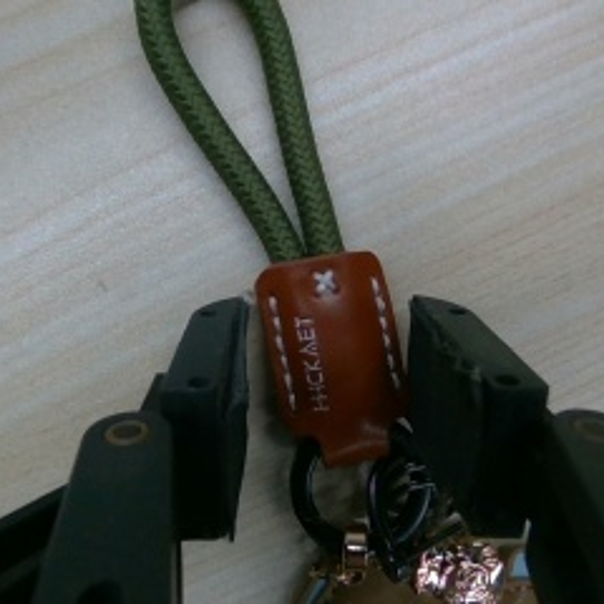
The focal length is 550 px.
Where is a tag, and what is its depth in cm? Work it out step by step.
Pixel: (323, 295)
Edges: (315, 259), (356, 461)
Size in the image = √((356 − 315)² + (461 − 259)²) = 206 px
Actual size ≈ 3.7 cm
Distance = focal length × actual size / size in the image = 550 × 3.7 / 206 = 9.9 cm
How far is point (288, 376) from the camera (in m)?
0.102
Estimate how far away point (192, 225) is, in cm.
11.0
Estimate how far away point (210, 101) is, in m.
0.103
